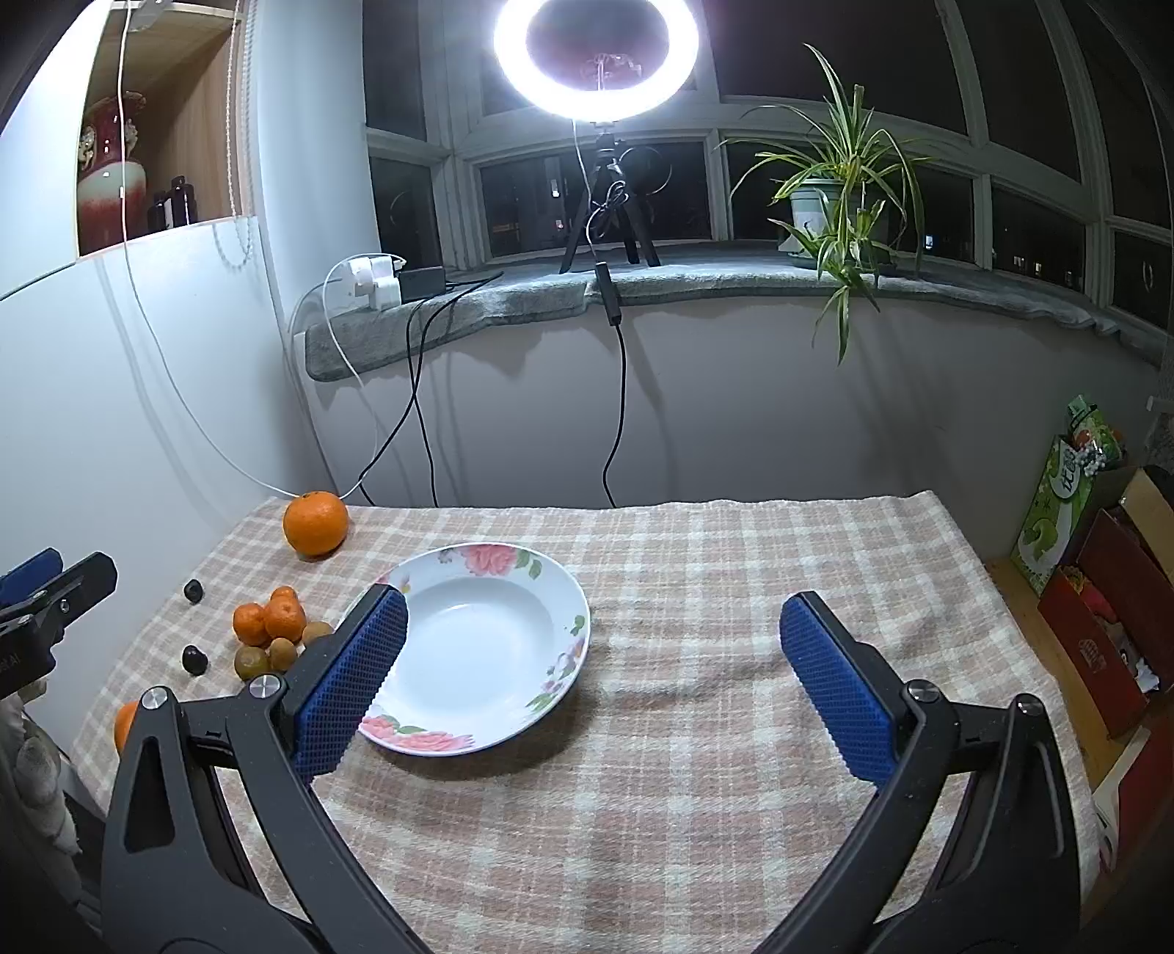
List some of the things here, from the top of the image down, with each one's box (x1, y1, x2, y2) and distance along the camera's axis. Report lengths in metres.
1. green potted plant: [734, 45, 925, 363], 0.353 m
2. black tripod: [560, 131, 661, 274], 0.493 m
3. white power adapter: [348, 255, 406, 311], 0.505 m
4. orange fruit: [282, 492, 349, 558], 0.379 m
5. white floral plate: [359, 543, 590, 757], 0.294 m
6. orange fruit: [264, 597, 307, 643], 0.288 m
7. orange fruit: [233, 602, 270, 647], 0.280 m
8. brown kiwi fruit: [268, 638, 298, 672], 0.264 m
9. brown kiwi fruit: [234, 646, 271, 682], 0.245 m

